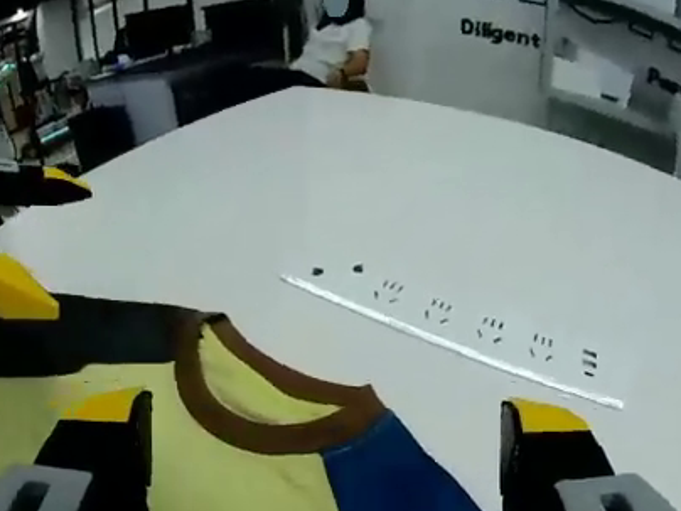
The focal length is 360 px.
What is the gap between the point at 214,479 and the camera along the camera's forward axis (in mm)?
153

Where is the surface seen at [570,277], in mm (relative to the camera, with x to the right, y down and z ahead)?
(215, 23, 282)

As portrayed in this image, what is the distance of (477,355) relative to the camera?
8.91 inches

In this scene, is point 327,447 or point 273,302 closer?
point 327,447

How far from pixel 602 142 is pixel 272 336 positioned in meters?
2.298

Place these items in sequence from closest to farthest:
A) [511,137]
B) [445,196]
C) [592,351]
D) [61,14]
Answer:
[592,351]
[445,196]
[511,137]
[61,14]

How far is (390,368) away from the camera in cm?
22.2

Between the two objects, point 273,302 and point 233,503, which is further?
point 273,302

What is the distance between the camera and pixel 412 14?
1.941m

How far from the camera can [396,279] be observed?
287mm

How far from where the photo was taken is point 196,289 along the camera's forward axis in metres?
0.278

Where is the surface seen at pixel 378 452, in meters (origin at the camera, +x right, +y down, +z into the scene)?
(0.022, 0.108, 0.173)

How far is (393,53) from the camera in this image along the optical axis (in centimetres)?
216.4

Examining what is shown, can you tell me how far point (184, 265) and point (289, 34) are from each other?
2.290m

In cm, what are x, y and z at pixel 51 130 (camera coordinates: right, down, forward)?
(-320.0, -135.5, 280.5)

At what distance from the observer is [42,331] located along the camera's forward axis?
21.8 cm

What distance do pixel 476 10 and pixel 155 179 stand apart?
88.02 inches

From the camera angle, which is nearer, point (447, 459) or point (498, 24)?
point (447, 459)

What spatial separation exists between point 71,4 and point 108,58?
13.650ft

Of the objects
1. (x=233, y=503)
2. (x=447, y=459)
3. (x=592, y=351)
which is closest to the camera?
(x=233, y=503)

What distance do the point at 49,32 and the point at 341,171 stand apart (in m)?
6.918

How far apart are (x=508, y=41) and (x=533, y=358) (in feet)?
7.495

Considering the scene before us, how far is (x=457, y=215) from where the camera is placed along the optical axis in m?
0.364
